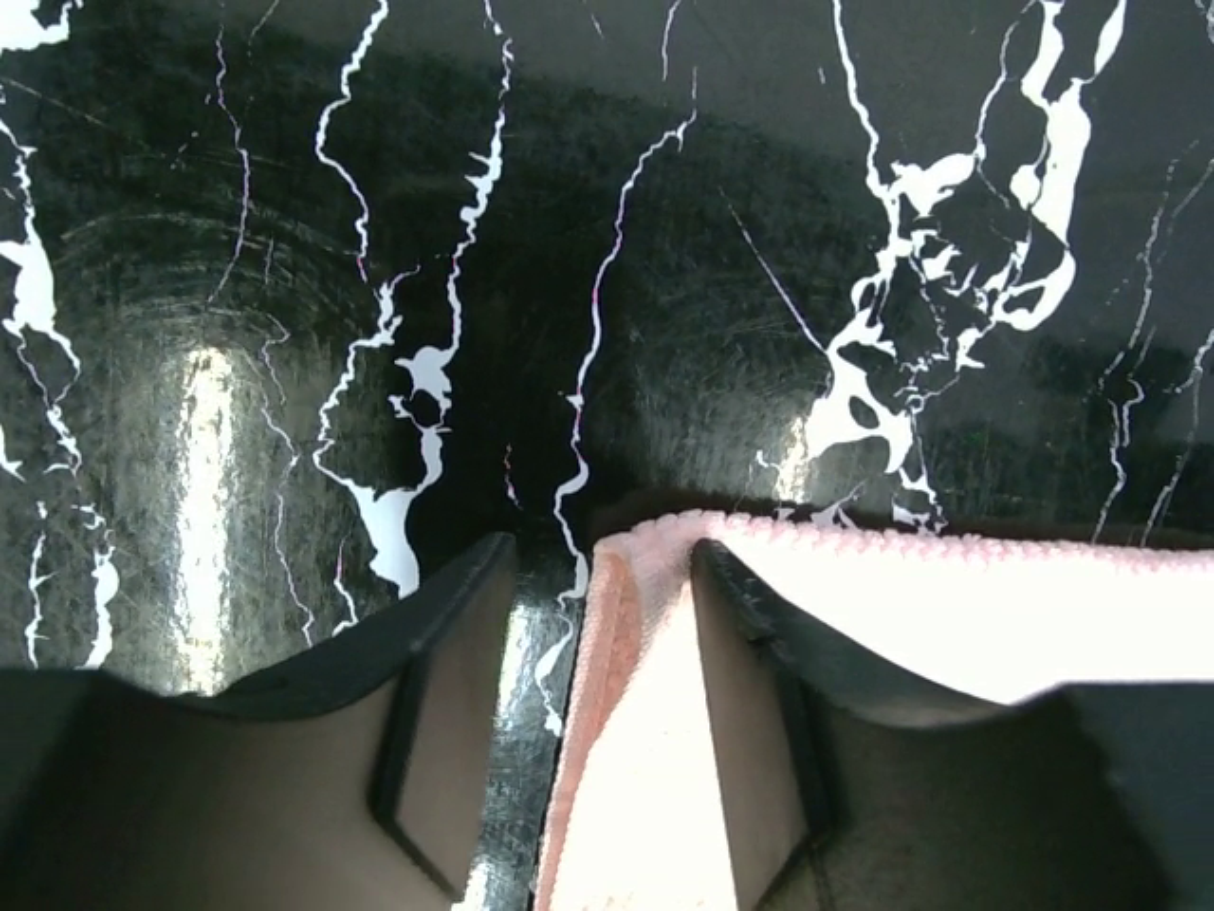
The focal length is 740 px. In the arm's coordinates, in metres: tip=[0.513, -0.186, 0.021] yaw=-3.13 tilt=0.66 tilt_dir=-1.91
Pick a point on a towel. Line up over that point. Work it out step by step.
Towel: at (1000, 621)
Spot straight below the gripper: (595, 550)
Offset right in the picture ≈ 0.096 m
Offset up in the picture ≈ -0.021 m
Picture right, in the arm's axes = (cos(yaw), sin(yaw)) = (cos(-3.13), sin(-3.13)) = (-1.000, -0.012)
Picture up, in the arm's axes = (-sin(yaw), cos(yaw)) = (0.012, -1.000)
Move = offset right × picture right + offset up × picture up = 0.096 × (-1.000, -0.012) + (-0.021) × (0.012, -1.000) = (-0.096, 0.020) m
Goal = tip + move = (0.513, -0.186) + (-0.096, 0.020) = (0.417, -0.166) m
Length of the move = √((-0.096)² + 0.020²) = 0.098 m
Lined up to begin with (within 0.02 m)? 0.098 ≥ 0.02, so no
